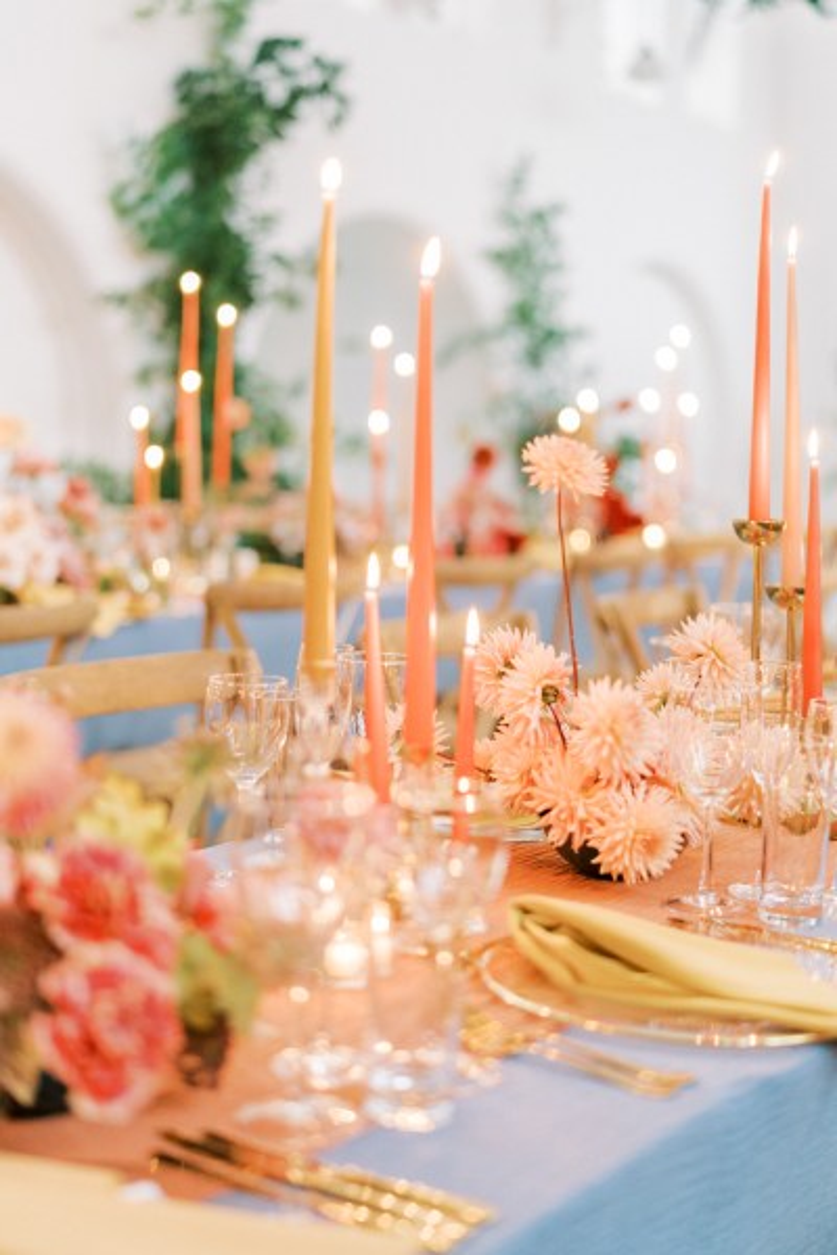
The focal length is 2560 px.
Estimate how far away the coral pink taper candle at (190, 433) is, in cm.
359.9
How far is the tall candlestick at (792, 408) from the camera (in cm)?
173.3
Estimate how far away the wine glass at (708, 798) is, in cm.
149.1
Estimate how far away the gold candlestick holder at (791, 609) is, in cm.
177.1
